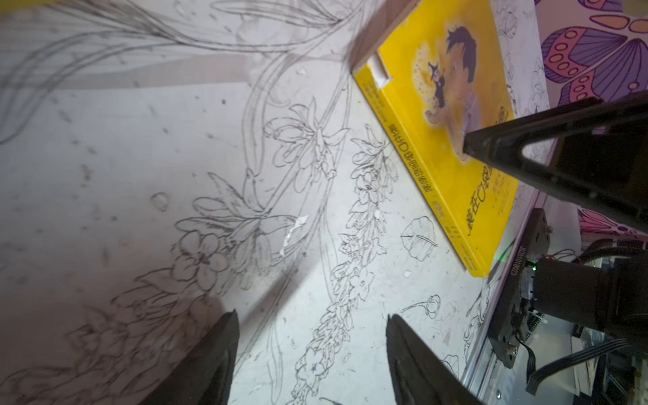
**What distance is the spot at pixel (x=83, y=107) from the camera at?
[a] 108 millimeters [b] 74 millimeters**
[b]

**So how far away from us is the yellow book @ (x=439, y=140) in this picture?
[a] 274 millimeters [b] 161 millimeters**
[b]

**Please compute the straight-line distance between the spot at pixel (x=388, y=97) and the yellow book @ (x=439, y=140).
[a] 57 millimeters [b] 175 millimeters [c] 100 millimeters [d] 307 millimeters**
[a]

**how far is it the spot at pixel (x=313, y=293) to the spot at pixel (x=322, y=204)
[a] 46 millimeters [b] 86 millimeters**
[a]

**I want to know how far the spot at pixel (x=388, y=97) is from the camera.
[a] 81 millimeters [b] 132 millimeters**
[b]

